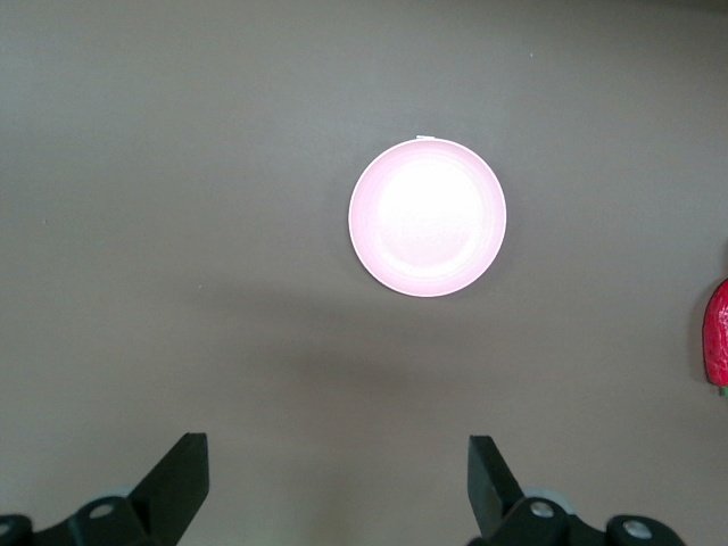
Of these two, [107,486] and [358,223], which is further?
[107,486]

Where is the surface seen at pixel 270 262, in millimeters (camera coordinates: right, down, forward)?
(-129, -21, 586)

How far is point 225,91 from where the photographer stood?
1.819 ft

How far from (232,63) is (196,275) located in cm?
27.6

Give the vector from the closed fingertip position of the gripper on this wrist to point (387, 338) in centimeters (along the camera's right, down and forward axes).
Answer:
(3.7, 2.0, 43.4)

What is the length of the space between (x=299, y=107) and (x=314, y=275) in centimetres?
21.6

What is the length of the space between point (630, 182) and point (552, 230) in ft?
0.381

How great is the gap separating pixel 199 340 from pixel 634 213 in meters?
0.603

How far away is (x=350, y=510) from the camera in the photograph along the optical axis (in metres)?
0.636

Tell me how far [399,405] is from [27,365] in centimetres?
52.2

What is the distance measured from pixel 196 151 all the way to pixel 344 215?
20.7 centimetres

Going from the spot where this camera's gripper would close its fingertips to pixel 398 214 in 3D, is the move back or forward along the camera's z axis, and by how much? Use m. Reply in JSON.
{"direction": "forward", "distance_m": 0.407}

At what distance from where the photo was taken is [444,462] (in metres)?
0.624

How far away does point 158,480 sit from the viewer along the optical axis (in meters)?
0.118

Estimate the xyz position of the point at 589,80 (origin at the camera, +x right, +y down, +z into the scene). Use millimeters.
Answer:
(278, -248, 548)

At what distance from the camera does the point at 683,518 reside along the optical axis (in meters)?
0.632

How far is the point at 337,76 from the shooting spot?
550mm

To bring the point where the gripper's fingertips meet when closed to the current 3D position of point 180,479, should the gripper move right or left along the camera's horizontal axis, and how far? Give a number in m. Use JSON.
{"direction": "left", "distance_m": 0.045}

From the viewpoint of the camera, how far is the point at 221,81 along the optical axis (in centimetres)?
55.3

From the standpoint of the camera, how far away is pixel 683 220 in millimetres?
571

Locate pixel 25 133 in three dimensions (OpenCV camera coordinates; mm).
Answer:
(-442, -187, 565)

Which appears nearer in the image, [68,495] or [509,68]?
[509,68]

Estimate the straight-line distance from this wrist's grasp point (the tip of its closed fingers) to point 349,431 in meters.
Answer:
0.480

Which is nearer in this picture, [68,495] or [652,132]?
[652,132]

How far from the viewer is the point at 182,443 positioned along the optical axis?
0.140 metres
